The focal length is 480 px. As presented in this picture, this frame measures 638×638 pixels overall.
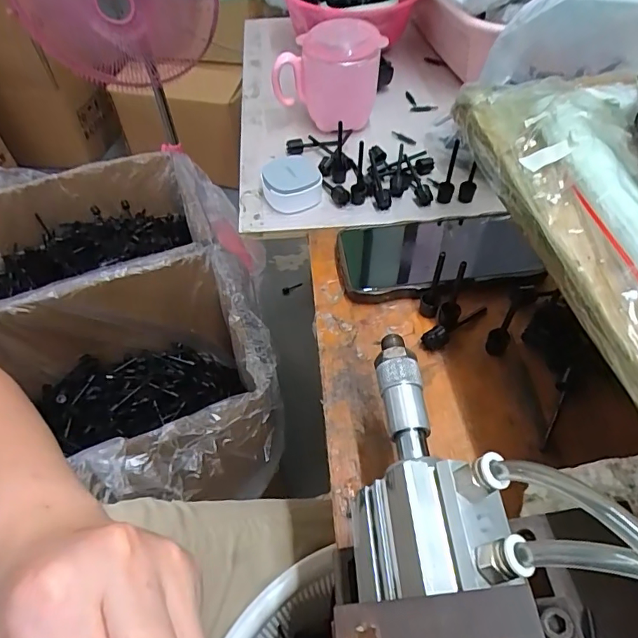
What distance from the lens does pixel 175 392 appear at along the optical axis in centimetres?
87.0

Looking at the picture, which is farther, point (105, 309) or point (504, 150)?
point (105, 309)

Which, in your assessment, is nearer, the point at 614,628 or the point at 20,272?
the point at 614,628

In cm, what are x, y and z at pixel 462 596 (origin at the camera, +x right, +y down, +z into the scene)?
(5.0, 9.7, 16.7)

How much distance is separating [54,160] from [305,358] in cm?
104.2

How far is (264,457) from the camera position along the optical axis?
25.60 inches

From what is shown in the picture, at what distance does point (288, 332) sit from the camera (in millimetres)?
1340

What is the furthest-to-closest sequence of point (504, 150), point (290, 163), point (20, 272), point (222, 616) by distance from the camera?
1. point (20, 272)
2. point (290, 163)
3. point (222, 616)
4. point (504, 150)

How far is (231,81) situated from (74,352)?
1.024m

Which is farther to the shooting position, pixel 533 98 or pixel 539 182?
pixel 533 98

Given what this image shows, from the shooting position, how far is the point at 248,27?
2.211 ft

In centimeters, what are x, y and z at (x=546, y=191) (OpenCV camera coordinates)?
(11.8, -6.6, 24.7)

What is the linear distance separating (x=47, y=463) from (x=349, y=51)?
427mm

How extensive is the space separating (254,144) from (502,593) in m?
0.484

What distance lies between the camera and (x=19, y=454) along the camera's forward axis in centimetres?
24.1

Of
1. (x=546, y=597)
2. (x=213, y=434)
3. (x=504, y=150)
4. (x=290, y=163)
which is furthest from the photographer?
(x=213, y=434)

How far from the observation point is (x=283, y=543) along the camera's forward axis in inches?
17.91

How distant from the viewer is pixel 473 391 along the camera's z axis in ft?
1.110

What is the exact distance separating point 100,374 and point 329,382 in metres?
0.656

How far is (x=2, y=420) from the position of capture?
0.888ft

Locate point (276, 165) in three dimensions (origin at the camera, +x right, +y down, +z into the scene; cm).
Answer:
(-4.2, -15.2, 47.1)

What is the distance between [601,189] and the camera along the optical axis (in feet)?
0.751

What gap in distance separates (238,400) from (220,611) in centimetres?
25.9
